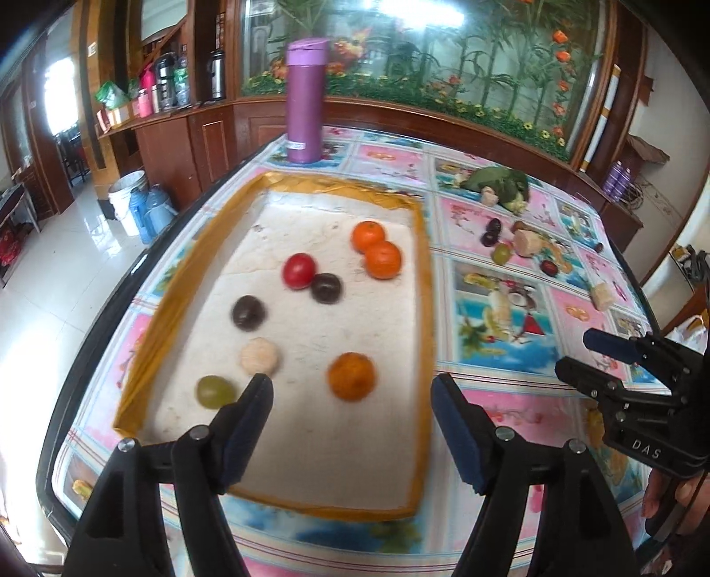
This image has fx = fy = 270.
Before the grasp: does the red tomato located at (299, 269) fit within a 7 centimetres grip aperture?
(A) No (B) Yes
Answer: B
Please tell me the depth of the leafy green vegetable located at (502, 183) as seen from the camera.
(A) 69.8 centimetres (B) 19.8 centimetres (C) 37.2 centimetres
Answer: C
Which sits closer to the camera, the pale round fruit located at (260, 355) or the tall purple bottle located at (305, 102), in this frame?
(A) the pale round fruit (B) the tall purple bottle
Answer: A
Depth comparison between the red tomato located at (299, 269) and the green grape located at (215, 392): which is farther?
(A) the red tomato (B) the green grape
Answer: A
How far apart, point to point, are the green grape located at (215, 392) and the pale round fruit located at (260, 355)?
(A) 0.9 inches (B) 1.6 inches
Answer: B
